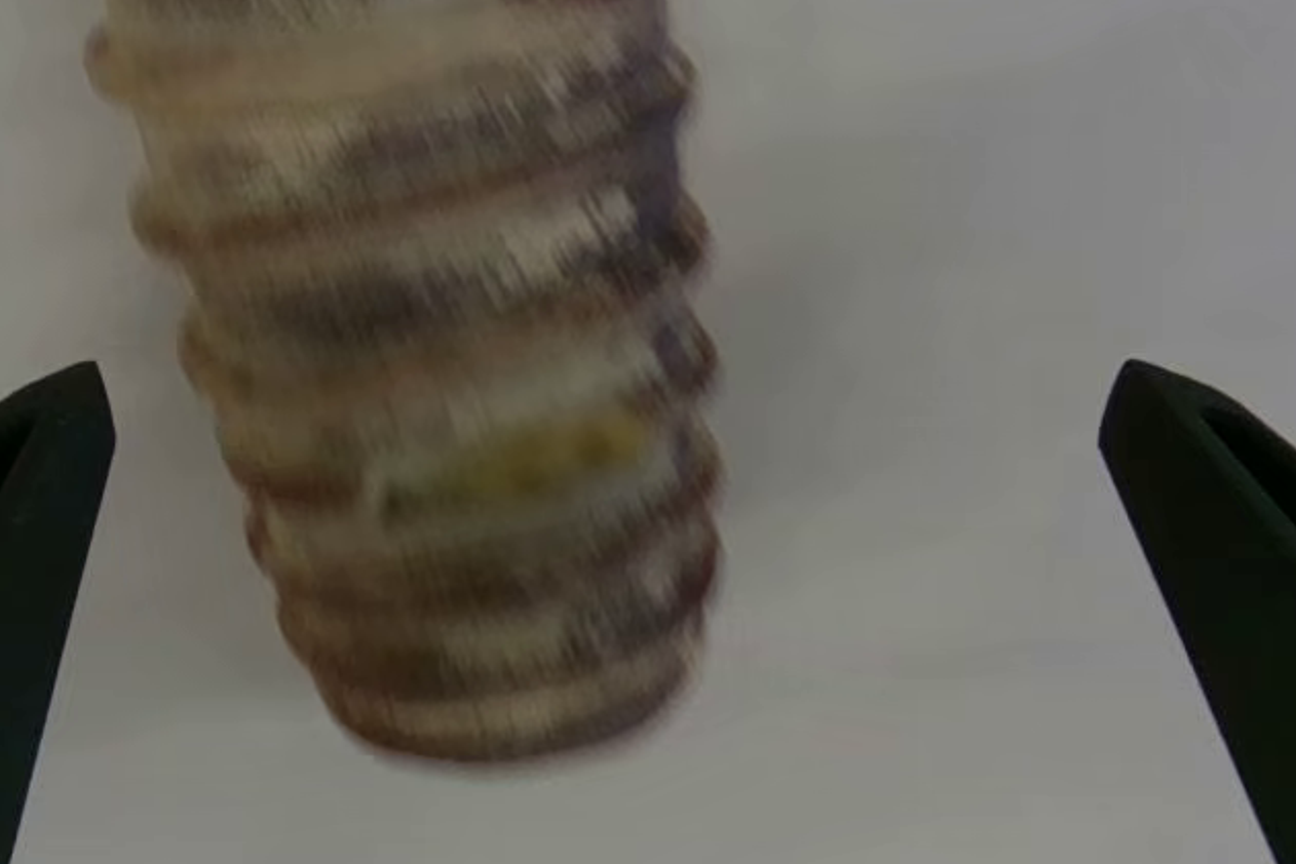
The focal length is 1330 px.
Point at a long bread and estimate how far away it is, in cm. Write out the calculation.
Pixel: (424, 259)
Edges: (164, 259), (684, 171)
Size in the image = sqrt((684 - 164)^2 + (259 - 171)^2) = 527 px
Real size ≈ 6.2 cm
Depth = focal length * real size / size in the image = 1330 * 6.2 / 527 = 15.6 cm
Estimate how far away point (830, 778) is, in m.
0.247
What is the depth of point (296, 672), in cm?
22.6
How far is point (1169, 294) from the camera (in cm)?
20.3
